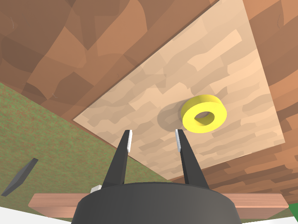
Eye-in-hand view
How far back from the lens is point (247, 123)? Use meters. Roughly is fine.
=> Estimated at 0.25 m.
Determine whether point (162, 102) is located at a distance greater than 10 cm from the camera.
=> Yes.
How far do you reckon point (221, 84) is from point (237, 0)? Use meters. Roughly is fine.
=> Around 0.10 m, point to point.
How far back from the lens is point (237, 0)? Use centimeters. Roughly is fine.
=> Approximately 14 cm.
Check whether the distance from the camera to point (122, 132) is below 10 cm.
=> No.
